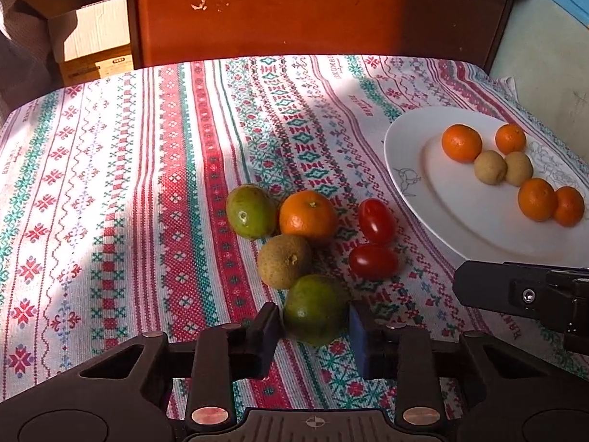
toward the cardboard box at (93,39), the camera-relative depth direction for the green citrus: farther
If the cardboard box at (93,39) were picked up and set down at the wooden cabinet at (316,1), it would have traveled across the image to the right.
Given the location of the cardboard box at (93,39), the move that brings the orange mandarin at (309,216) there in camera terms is 295 mm to the left, 241 mm up and 177 mm forward.
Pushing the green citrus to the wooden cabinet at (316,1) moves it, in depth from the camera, farther
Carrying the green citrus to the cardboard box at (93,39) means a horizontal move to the left in the frame.
